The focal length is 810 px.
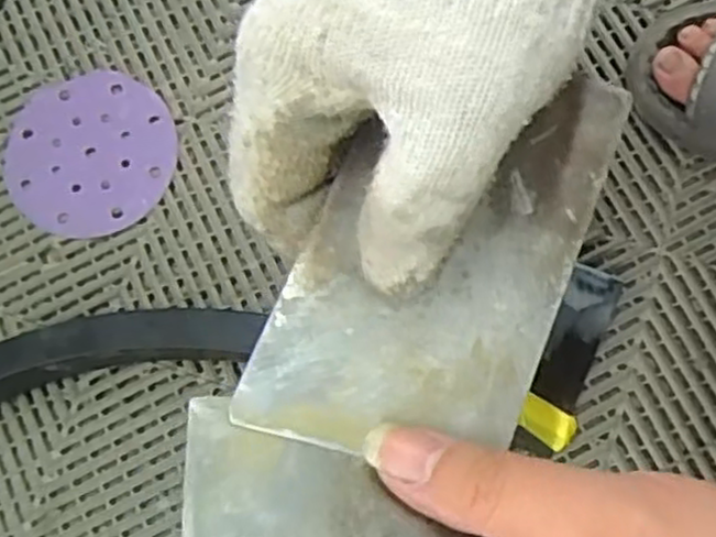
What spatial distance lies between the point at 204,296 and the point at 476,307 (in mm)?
441

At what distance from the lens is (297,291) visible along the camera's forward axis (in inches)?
9.04

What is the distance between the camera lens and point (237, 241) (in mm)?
654

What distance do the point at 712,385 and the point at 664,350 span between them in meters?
0.04

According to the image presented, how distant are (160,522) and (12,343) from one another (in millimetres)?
168

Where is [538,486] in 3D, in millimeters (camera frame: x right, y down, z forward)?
(43, 52, 190)

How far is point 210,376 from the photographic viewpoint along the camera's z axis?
2.049ft

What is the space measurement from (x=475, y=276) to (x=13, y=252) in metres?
0.53

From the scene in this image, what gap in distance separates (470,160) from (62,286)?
0.53m

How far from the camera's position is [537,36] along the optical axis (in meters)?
0.18

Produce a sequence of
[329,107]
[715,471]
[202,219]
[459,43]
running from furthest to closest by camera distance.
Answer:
[202,219]
[715,471]
[329,107]
[459,43]

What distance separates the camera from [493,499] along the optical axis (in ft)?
0.64

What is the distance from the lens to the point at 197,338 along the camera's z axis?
0.59m

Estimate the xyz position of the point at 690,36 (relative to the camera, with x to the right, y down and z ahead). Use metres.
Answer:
(0.258, -0.180, 0.617)

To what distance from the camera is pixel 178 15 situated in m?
0.70

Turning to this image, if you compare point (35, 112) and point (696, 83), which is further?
point (35, 112)

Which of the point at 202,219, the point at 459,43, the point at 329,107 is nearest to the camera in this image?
the point at 459,43

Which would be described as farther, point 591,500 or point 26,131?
point 26,131

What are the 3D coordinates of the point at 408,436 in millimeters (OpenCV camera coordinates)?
(13, 44, 214)

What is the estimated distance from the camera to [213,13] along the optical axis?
2.298 feet

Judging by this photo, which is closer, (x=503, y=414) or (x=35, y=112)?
(x=503, y=414)

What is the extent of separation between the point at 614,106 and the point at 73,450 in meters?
0.51

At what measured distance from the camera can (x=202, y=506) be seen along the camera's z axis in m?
0.20
